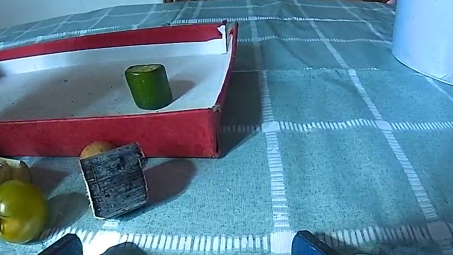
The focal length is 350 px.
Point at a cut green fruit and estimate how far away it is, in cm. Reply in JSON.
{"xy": [147, 80], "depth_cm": 26.9}
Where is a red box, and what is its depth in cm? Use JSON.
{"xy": [53, 97], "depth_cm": 32.6}
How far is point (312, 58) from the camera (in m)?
0.349
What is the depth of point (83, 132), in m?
0.219
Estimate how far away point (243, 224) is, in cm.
17.5
